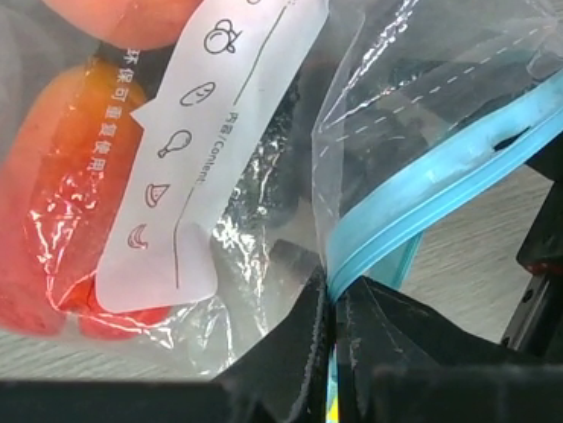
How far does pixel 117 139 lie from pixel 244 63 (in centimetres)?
3.9

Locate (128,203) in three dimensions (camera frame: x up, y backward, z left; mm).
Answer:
(2, -159, 39)

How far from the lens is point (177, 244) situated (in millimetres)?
166

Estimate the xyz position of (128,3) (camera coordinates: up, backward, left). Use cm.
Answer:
(5.6, -16.6, 4.1)

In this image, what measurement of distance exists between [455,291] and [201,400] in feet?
0.946

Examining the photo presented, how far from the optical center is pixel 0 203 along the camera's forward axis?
0.567ft

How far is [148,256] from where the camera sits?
16.5 centimetres

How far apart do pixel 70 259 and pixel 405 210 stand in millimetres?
93

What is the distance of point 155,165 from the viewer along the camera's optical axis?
0.156m

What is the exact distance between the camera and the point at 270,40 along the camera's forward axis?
0.478ft

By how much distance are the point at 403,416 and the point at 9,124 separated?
0.180 metres

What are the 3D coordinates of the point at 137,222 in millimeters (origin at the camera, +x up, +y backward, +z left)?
(-3, -161, 37)

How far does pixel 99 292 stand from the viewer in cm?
16.6

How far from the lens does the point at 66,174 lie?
0.537 feet

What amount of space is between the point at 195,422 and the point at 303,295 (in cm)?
9.5

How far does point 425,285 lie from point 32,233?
0.190m

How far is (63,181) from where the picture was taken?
164mm

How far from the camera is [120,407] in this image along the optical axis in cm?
3.4
